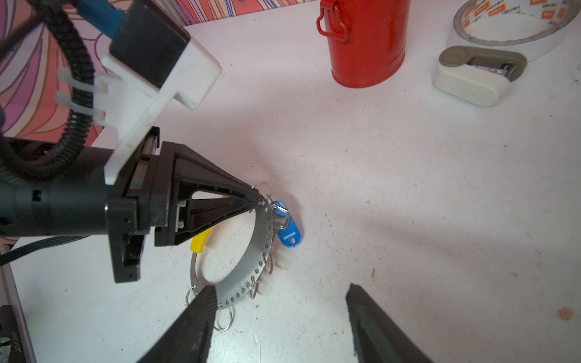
fingertips to the blue tag at [289, 235] under 1.8 inches? Answer: No.
